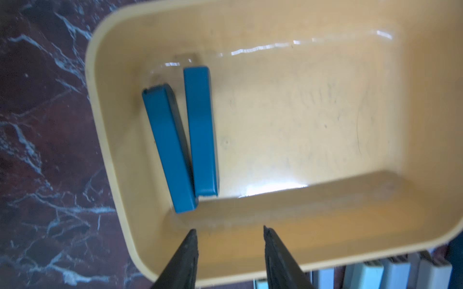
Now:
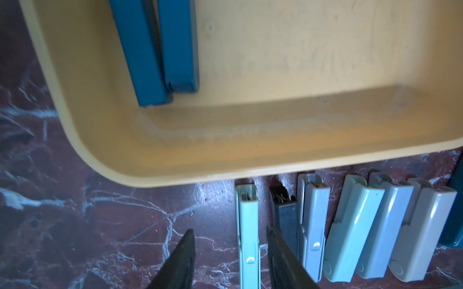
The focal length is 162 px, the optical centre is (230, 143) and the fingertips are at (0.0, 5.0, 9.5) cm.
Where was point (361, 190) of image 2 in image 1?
[362, 269]
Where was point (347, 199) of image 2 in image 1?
[350, 280]
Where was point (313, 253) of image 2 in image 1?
out of view
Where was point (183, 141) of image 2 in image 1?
[206, 229]
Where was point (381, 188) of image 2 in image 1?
[380, 265]
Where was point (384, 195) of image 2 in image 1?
[384, 273]
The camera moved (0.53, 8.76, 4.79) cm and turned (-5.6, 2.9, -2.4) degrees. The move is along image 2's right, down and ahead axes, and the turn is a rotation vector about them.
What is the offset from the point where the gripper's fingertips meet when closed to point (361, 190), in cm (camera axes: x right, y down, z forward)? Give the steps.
In image 1: (362, 269)
Lens distortion: small, but non-square pixels can throw off triangulation
Estimated depth ≈ 18.7 cm
Right of the camera ≈ 15.1 cm
Down from the camera ≈ 5.1 cm
Offset = (right, down, depth) - fingertips = (15.1, 5.1, 18.7) - (0.0, 5.0, 9.5) = (15.1, 0.1, 9.2) cm
Would the fingertips close on that exact spot? no
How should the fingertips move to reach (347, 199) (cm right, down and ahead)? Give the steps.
In image 1: (350, 280)
Lens distortion: small, but non-square pixels can throw off triangulation
Estimated depth ≈ 20.7 cm
Right of the camera ≈ 14.9 cm
Down from the camera ≈ 6.7 cm
Offset = (right, down, depth) - fingertips = (14.9, 6.7, 20.7) - (0.0, 5.0, 9.5) = (14.9, 1.7, 11.2) cm
Would the fingertips close on that exact spot? no
